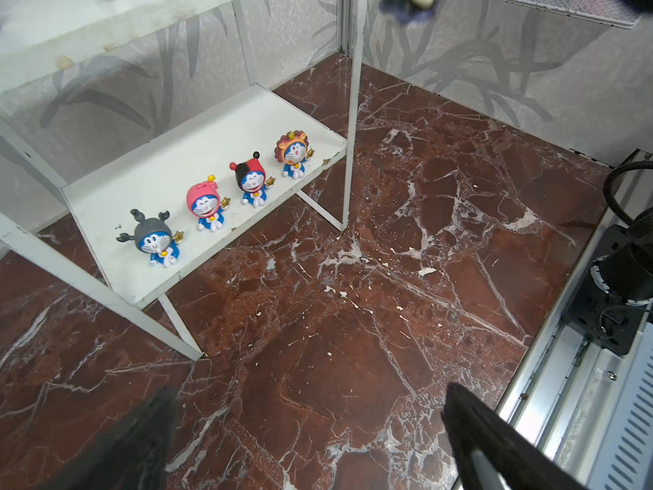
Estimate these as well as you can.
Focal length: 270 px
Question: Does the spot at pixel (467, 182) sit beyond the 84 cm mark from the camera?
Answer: No

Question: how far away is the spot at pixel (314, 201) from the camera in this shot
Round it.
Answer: 51 cm

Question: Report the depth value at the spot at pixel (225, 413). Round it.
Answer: 33 cm

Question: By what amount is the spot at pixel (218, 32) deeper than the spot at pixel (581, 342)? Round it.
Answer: 20 cm

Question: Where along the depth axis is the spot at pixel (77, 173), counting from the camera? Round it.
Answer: 51 cm

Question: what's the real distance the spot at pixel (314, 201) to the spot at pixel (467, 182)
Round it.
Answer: 29 cm

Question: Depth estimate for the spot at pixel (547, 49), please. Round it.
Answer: 56 cm

